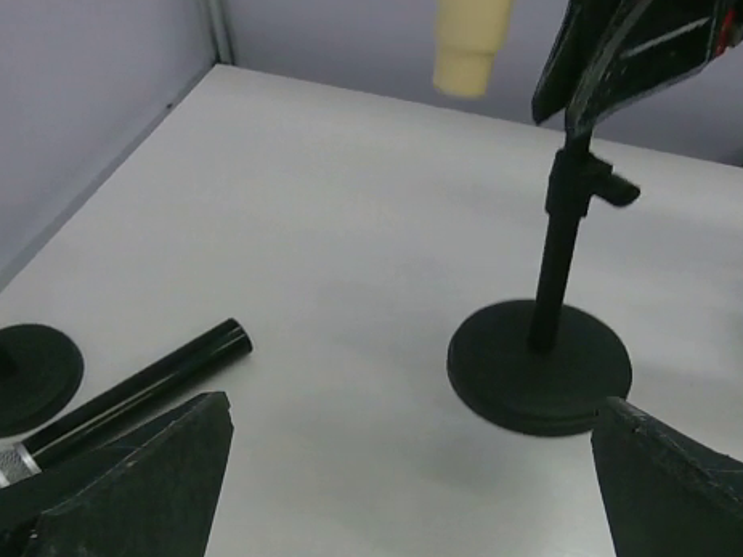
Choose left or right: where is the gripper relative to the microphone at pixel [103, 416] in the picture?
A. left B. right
B. right
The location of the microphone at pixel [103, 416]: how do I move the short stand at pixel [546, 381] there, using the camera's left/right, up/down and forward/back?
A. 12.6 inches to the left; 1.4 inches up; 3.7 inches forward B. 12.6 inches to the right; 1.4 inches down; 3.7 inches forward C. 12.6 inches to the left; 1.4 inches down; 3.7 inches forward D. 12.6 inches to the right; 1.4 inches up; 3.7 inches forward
C. 12.6 inches to the left; 1.4 inches down; 3.7 inches forward
